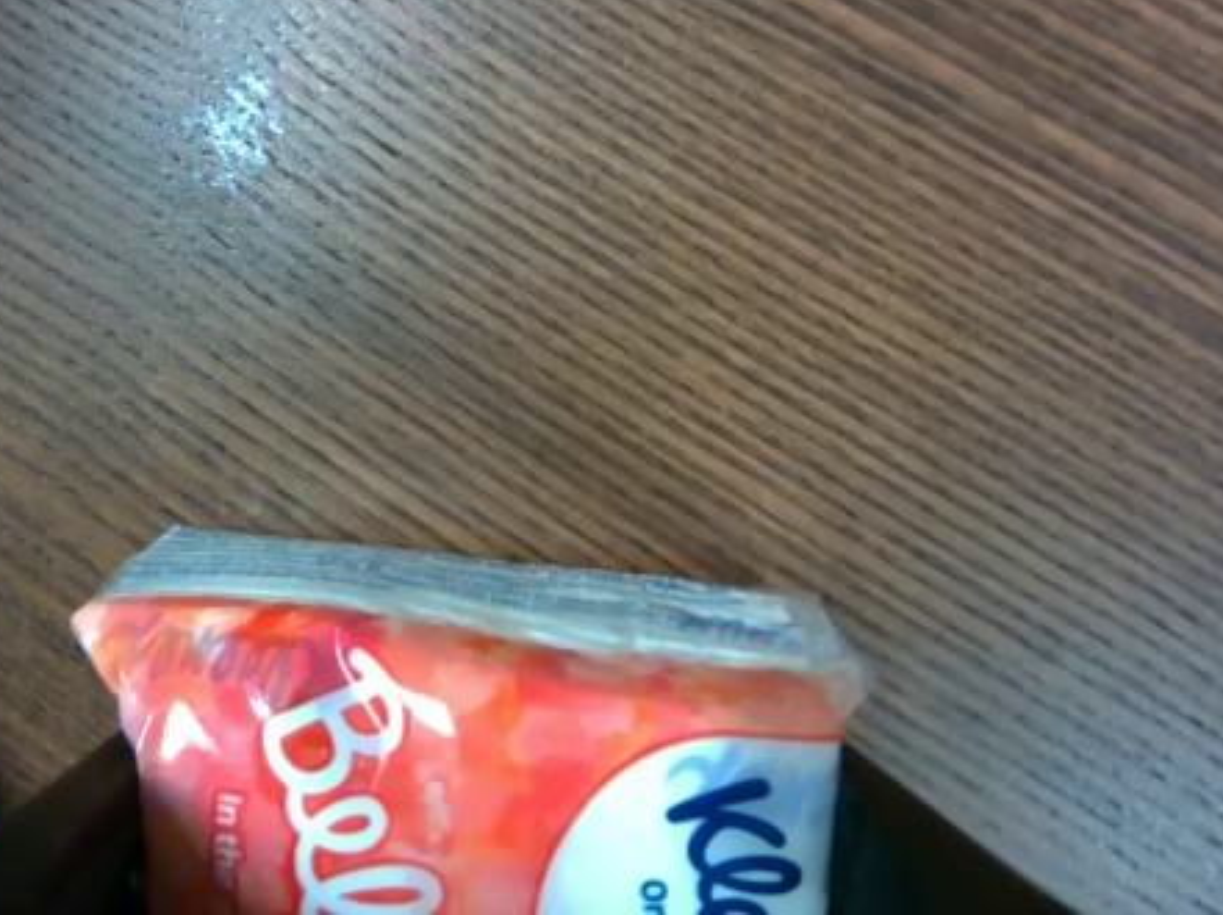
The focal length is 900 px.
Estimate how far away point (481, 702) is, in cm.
7.0
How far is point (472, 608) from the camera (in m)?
0.082
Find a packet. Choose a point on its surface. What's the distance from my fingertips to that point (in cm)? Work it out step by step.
Where the fingertips would meet: pixel (480, 744), depth ≈ 9.5 cm
Packet: pixel (445, 733), depth ≈ 7.0 cm
Forward = object depth − fingertip depth = 7.0 − 9.5 = -2.5 cm
Right of the fingertips ≈ -0.3 cm
Down from the fingertips ≈ -1.0 cm
Straight-line distance = √(forward² + right² + down²) = √((-2.5)² + (-0.3)² + (-1.0)²) = 2.7 cm
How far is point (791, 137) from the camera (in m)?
0.095
